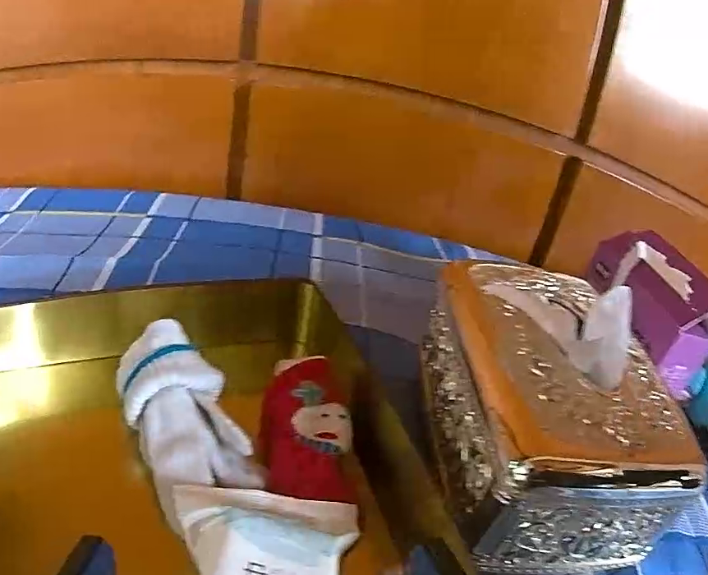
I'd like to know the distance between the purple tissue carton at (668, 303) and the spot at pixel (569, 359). roughly 13.1 centimeters
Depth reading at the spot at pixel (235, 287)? roughly 31.9 centimeters
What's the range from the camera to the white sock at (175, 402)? roughly 24.0 centimeters
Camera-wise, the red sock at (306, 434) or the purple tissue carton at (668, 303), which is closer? the red sock
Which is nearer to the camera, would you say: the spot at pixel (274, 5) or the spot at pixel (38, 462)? the spot at pixel (38, 462)
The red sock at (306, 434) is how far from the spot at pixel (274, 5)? roughly 44.6 centimeters
